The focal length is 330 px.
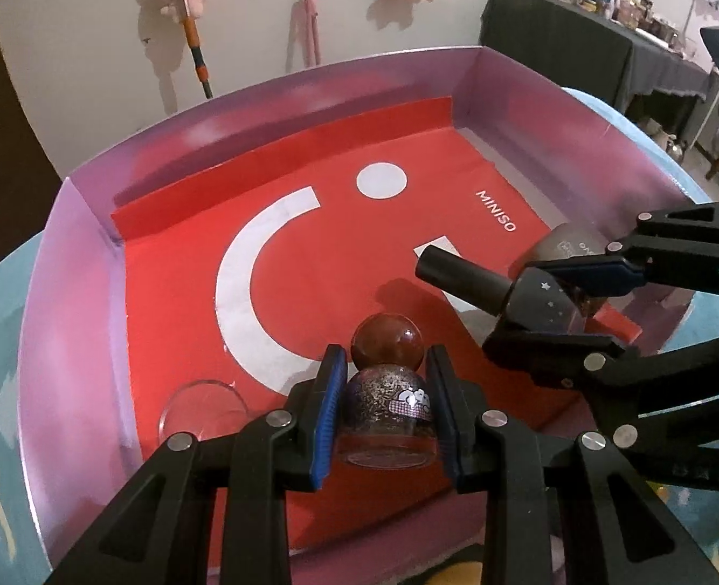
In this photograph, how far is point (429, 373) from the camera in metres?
0.10

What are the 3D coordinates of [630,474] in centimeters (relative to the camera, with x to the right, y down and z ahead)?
(5.9, 4.3, 4.8)

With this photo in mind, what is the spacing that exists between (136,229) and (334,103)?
0.513ft

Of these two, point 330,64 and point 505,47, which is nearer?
point 330,64

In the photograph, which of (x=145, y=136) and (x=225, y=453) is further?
(x=145, y=136)

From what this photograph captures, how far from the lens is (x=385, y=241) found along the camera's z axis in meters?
0.18

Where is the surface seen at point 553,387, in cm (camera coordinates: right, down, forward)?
(6.7, 3.4, 9.8)

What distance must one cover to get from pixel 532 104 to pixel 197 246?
242 mm

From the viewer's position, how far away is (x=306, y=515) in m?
0.11

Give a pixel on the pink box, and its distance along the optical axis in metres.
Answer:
(290, 103), 0.180 metres

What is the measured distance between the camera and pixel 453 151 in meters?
0.21

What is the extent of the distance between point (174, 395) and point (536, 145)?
27.4cm

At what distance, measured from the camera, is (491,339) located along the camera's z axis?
0.383 feet

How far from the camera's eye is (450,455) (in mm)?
74

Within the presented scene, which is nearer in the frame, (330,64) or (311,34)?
(330,64)

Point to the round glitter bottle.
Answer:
[387,400]

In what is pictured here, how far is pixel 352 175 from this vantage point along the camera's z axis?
0.21 metres

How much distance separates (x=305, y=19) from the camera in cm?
81.1

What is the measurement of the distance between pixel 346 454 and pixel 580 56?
1.24 meters

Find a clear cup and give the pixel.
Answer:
(201, 408)
